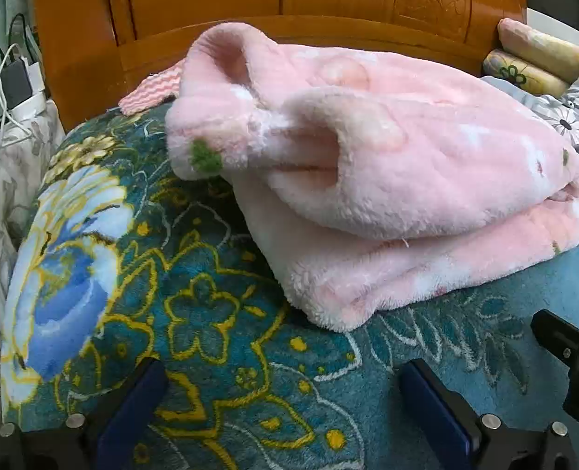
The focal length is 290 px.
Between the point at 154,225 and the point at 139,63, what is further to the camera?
the point at 139,63

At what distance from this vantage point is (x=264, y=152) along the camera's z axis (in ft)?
0.301

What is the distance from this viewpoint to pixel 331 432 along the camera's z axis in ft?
0.266

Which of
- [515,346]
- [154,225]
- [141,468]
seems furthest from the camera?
[154,225]

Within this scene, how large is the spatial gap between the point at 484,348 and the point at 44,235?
0.927 ft

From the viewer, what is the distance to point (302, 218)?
104 mm

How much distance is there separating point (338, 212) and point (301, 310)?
0.145 ft

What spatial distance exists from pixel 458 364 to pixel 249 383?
0.288 ft

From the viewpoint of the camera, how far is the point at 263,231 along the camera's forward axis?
11.4 cm

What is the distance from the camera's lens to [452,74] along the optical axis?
183 mm

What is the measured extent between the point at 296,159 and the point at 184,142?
3.9 centimetres

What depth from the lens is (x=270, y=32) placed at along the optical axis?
15.55 inches

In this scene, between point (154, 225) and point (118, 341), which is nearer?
point (118, 341)

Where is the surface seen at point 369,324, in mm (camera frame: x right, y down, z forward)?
(34, 36, 110)

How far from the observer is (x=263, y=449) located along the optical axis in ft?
0.251

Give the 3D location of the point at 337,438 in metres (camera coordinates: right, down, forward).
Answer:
(0.018, 0.070, 0.079)

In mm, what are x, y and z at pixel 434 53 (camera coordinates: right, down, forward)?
(365, -480, 549)

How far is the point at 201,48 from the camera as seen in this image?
12.8cm

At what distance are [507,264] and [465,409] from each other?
0.310ft

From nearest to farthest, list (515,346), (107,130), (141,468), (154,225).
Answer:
(141,468) < (515,346) < (154,225) < (107,130)

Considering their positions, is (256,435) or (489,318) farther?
(489,318)

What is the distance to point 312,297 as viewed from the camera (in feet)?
0.329

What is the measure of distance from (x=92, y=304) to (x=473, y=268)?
0.189 meters
